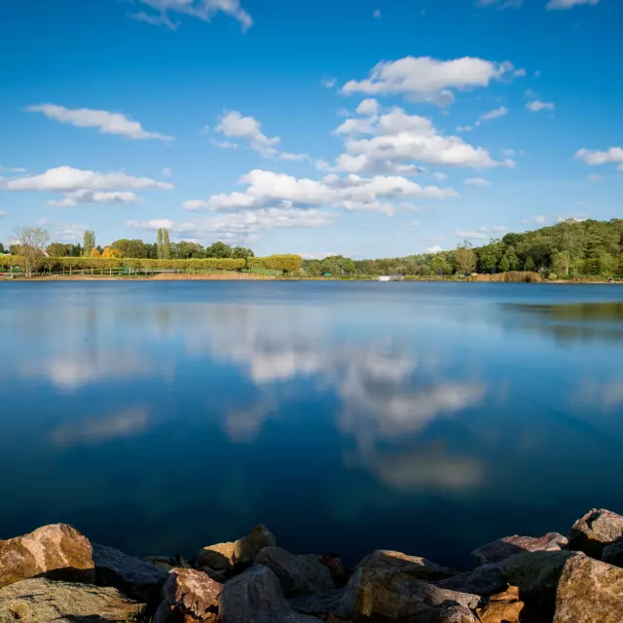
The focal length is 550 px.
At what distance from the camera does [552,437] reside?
9.06 meters

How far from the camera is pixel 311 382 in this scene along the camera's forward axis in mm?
13008

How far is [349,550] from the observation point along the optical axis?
212 inches

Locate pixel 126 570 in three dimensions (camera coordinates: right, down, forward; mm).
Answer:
(-1410, 1973, 4180)

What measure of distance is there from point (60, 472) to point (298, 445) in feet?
10.9

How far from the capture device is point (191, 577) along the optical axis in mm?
3787

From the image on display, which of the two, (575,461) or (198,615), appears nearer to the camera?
(198,615)

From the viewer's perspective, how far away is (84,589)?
3525 millimetres

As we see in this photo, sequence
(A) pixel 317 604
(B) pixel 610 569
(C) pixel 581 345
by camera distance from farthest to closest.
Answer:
(C) pixel 581 345, (A) pixel 317 604, (B) pixel 610 569

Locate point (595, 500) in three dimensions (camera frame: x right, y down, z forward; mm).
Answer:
(3402, 2270, 6590)

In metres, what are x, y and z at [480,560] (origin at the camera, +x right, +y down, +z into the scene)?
(1.47, 2.16, 4.77)

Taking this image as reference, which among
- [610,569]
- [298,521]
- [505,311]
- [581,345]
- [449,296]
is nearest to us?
[610,569]

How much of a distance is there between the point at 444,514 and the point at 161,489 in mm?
3384

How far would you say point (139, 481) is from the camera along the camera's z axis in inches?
274

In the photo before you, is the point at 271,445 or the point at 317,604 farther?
the point at 271,445

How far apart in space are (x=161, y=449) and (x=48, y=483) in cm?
167

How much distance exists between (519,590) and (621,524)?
1.41 m

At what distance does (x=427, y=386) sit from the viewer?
41.4ft

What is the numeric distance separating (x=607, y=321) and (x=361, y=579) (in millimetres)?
29894

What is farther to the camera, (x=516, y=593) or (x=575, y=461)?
(x=575, y=461)

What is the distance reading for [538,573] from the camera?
12.2 feet

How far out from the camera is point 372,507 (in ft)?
20.6

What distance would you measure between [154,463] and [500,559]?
15.6 ft
